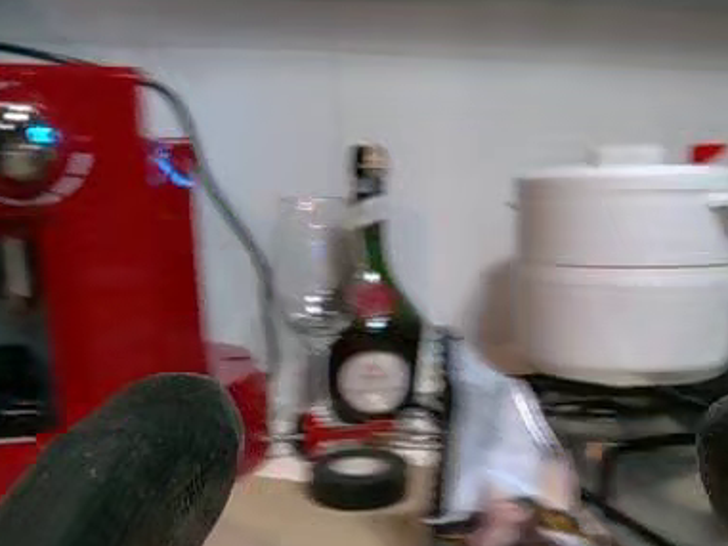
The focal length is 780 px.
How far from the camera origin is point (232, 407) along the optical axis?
0.099 metres

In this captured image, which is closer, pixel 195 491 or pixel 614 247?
pixel 195 491

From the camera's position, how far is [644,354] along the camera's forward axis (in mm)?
587

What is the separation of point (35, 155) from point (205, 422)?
45.4 cm

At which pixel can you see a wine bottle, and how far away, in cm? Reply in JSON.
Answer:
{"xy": [371, 325], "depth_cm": 65.1}

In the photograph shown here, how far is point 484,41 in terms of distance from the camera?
814 mm

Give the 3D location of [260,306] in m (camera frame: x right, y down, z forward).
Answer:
(-0.087, 0.030, 0.669)

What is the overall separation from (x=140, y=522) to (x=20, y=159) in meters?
0.472

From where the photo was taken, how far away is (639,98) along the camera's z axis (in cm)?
84.7

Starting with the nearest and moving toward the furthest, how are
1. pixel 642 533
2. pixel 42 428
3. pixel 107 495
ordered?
pixel 107 495, pixel 642 533, pixel 42 428

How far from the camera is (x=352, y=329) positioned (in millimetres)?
647

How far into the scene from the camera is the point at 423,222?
0.782 m

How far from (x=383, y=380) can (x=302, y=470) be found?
0.409 feet

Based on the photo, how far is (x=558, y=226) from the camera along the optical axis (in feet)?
2.007

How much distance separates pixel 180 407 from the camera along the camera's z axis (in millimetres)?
86

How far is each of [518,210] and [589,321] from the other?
0.119m

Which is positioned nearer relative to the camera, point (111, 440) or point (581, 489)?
point (111, 440)

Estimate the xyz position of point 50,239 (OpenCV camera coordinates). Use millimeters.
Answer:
(-197, -20, 506)
